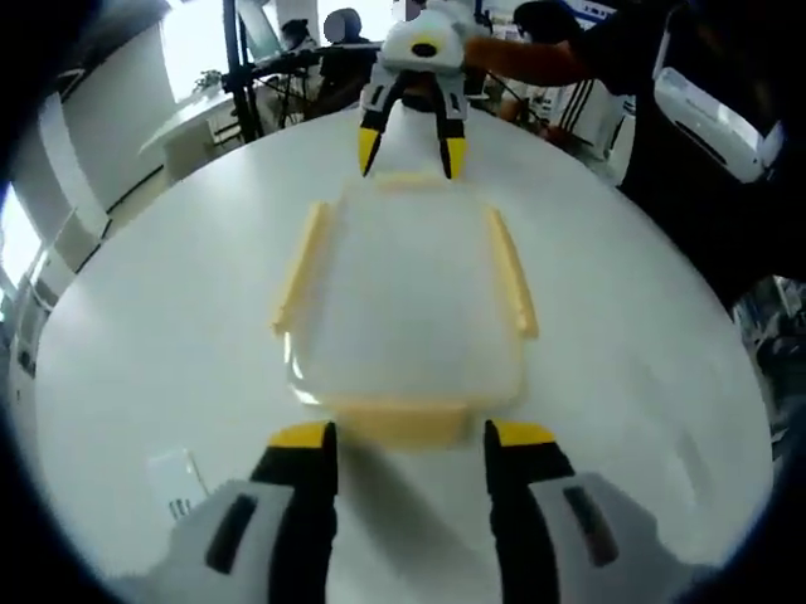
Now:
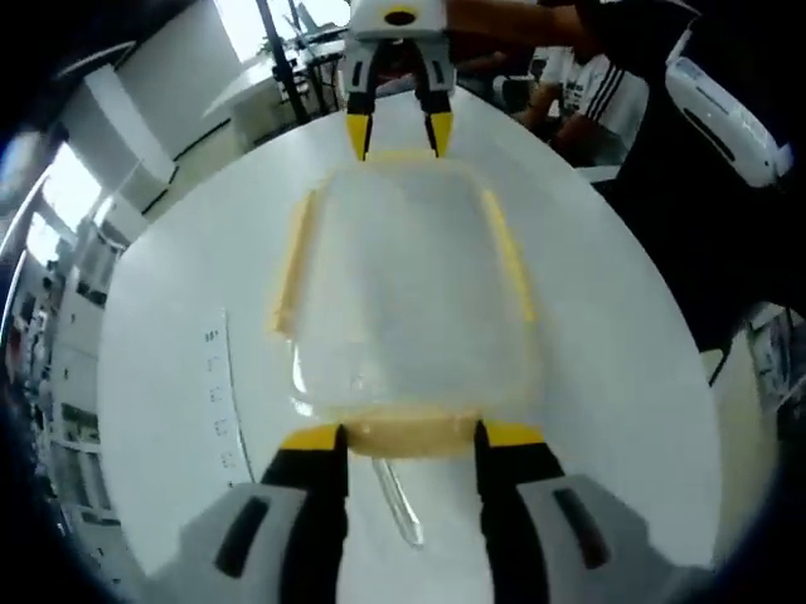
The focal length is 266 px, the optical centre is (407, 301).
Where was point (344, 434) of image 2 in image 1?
on the gripper
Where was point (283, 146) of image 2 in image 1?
[237, 163]
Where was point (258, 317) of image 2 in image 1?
hidden
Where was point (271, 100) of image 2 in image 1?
[203, 139]
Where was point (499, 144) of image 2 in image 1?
[534, 155]
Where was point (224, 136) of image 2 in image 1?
[155, 185]
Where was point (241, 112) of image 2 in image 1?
[173, 153]
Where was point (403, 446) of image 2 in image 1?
moved
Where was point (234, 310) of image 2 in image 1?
[209, 461]
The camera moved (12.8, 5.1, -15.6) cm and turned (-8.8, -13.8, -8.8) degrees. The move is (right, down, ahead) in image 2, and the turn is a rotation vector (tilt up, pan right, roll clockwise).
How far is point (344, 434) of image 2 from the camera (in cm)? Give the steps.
Match in image 1: it moves with the camera, so can't triangulate
Estimated depth ≈ 10.0 cm
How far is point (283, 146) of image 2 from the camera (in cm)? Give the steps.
Match in image 1: (237, 163)
Lens distortion: too large to triangulate
Estimated depth ≈ 47.6 cm
